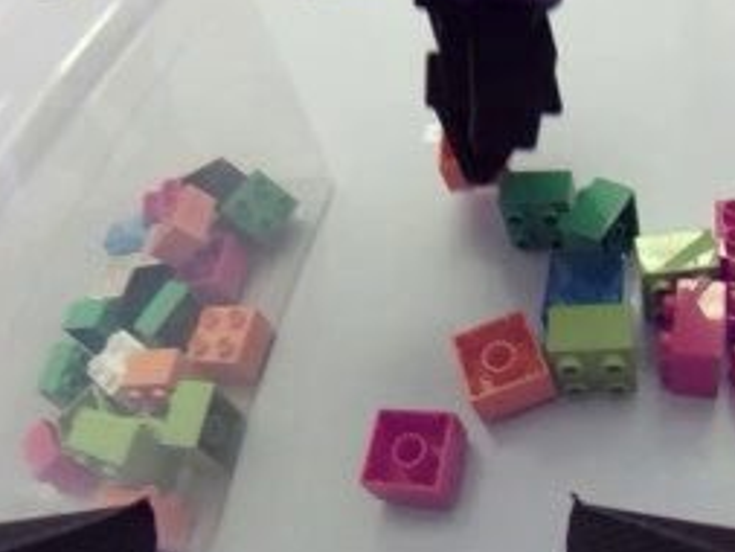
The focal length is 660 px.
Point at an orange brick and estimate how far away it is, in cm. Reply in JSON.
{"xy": [228, 350], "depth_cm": 28.7}
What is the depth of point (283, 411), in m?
0.302
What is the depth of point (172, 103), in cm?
23.7
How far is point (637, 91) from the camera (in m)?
0.320
